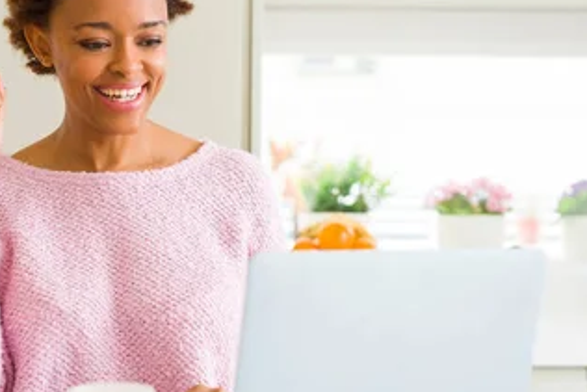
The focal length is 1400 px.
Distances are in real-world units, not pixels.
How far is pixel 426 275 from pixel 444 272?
0.9 inches

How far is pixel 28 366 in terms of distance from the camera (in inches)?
71.3

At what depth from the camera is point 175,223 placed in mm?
1952

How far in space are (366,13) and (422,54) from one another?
7.4 inches

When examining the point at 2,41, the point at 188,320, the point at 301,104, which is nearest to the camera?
the point at 188,320

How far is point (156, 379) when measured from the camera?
1.86 m

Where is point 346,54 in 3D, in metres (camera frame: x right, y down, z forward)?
(0.14, -0.36, 3.62)

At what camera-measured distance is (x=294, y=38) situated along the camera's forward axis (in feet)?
11.8

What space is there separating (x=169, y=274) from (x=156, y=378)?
0.14 metres

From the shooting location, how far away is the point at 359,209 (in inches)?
141

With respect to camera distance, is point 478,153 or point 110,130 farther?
point 478,153

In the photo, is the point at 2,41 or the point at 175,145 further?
the point at 2,41

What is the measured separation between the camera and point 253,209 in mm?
1996

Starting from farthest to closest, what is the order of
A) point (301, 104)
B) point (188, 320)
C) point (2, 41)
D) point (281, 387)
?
point (301, 104)
point (2, 41)
point (188, 320)
point (281, 387)

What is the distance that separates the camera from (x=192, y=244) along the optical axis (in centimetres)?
194

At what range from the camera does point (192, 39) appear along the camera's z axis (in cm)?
286

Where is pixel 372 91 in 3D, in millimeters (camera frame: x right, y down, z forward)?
(206, -272, 3675)

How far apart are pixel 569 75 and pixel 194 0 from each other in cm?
128

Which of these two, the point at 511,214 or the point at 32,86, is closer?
the point at 32,86

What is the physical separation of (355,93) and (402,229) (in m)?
0.38

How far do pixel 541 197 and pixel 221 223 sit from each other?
1887 mm

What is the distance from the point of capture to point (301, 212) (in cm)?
357

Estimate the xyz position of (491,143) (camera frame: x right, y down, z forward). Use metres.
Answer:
(0.52, -0.14, 3.74)
